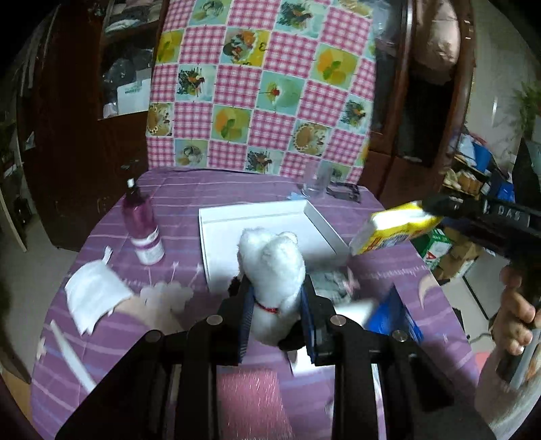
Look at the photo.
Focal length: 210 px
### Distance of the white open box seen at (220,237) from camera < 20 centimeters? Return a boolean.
false

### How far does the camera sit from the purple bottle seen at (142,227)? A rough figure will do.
Measured from the camera, the purple bottle seen at (142,227) is 29 centimeters away.

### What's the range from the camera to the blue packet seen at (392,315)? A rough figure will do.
The camera sees the blue packet seen at (392,315) at a depth of 24 centimeters.

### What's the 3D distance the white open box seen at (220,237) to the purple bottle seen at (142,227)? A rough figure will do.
From the white open box seen at (220,237) to the purple bottle seen at (142,227) it is 17 centimeters.

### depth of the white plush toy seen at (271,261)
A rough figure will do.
Along the camera's viewing axis, the white plush toy seen at (271,261) is 10 centimeters out.

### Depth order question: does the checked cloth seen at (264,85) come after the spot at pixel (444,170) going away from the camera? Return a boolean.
false

